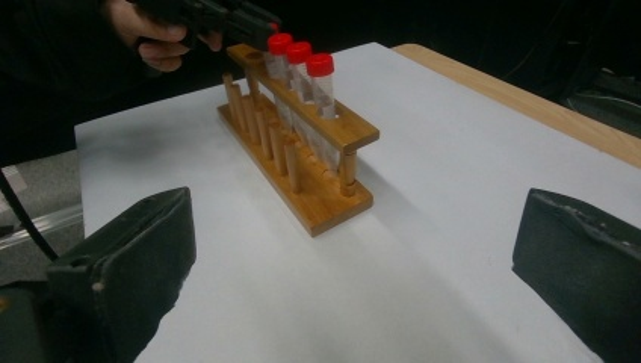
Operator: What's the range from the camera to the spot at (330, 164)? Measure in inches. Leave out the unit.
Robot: 12.2
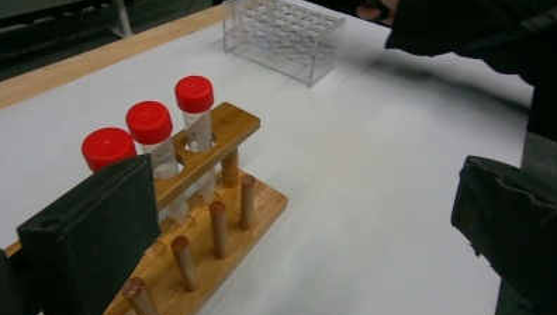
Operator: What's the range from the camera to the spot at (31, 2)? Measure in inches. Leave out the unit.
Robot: 53.6
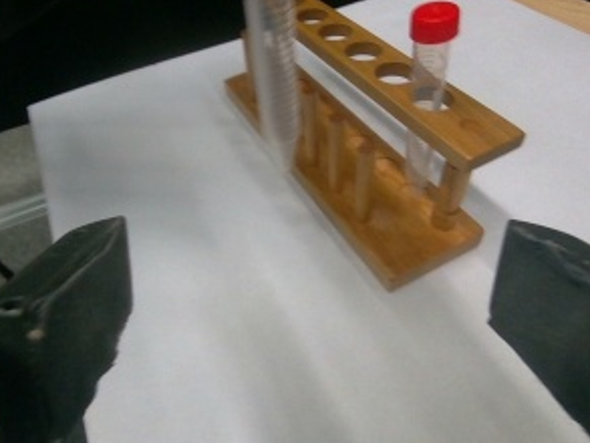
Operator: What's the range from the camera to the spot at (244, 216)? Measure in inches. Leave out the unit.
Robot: 11.8
